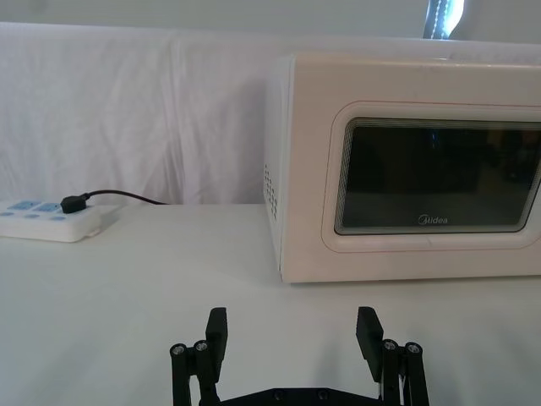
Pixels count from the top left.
(1) does the spot at [429, 370] sit closer to the lens than the spot at [516, 27] does
Yes or no?
Solution: Yes
(2) If I'm looking through this camera, how far away is the spot at [438, 229]? [meters] Number only.
Solution: 0.385
(3) Which is more close to camera, the spot at [44, 122] or the spot at [166, 387]?
Solution: spot at [166, 387]
(4) The spot at [507, 342] is how far from the camera? [meters] Number only.
Solution: 0.321
(5) Is the spot at [415, 167] nearer than 0.83m to the camera or not? Yes or no?
Solution: Yes
